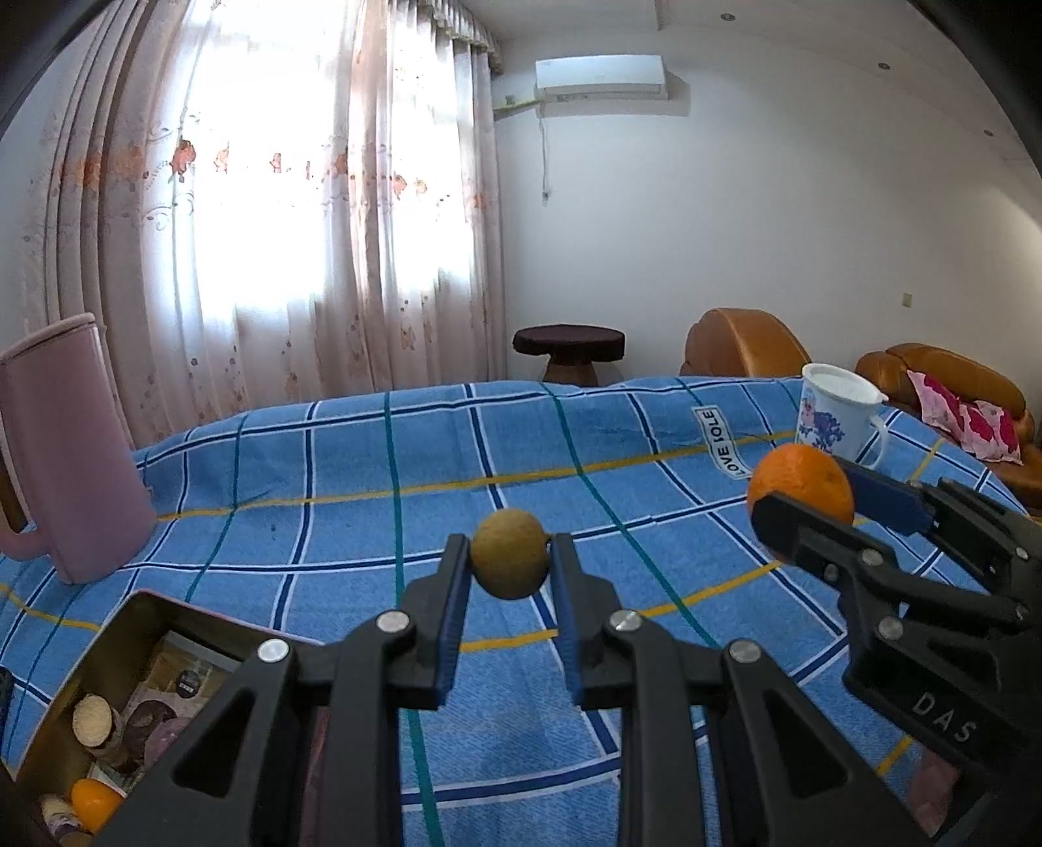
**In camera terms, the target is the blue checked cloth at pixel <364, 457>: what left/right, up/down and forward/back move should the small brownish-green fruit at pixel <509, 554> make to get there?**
left 126mm; up 20mm; forward 223mm

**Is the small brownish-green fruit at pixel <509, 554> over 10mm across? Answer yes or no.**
yes

